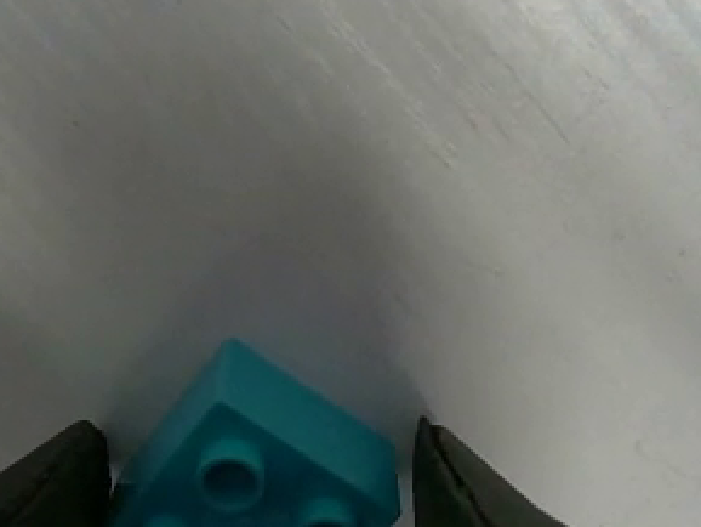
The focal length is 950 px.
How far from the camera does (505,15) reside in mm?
125

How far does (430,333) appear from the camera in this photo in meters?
0.14

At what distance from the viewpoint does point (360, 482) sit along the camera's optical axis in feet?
0.43

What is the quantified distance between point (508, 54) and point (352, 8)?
2.1 cm

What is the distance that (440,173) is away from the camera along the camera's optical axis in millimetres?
132

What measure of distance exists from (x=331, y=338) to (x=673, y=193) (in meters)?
0.05

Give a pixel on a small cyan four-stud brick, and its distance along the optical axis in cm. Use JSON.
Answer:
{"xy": [253, 523], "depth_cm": 13.1}

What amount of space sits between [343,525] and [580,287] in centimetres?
4.8

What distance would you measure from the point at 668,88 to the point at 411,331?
0.157 feet

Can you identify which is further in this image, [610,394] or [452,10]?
[610,394]

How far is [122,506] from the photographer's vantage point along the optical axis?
5.18 inches

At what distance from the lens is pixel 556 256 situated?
13.7 centimetres

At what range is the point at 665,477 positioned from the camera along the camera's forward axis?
0.497 feet

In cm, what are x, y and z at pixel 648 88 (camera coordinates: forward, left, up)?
(12.9, -3.9, 2.3)

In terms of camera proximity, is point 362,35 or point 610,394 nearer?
point 362,35

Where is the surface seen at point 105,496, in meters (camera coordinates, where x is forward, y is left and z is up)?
(0.140, 0.037, -0.035)

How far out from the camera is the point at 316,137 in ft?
0.43
